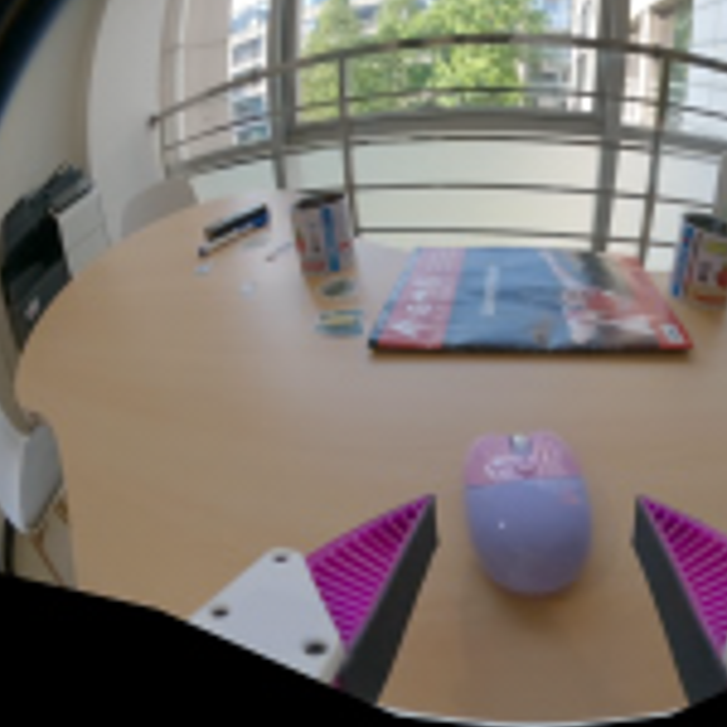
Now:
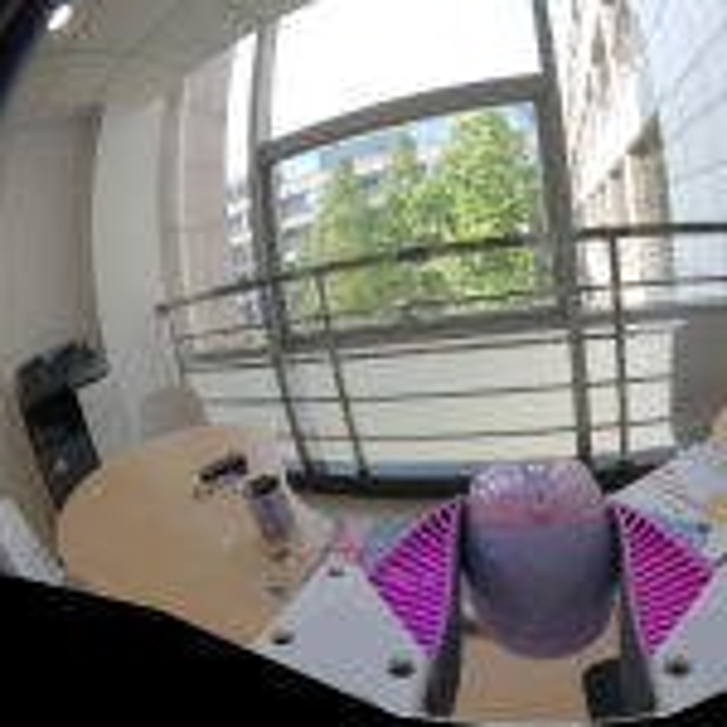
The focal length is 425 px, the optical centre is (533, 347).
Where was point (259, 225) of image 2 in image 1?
[277, 22]
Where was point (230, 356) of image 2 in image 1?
[220, 155]
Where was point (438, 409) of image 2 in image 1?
[452, 203]
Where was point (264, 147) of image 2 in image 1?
out of view
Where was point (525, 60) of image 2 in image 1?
out of view
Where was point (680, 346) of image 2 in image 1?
out of view
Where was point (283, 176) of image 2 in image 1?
out of view
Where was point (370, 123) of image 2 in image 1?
out of view
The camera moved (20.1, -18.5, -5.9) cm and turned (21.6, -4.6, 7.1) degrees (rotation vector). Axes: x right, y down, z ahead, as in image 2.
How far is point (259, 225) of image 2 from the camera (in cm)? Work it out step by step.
Match in image 1: (277, 22)
Lens distortion: too large to triangulate
Depth by eye ≈ 175.8 cm
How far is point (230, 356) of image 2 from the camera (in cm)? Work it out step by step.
Match in image 1: (220, 155)
Lens distortion: too large to triangulate
Depth by eye ≈ 198.9 cm
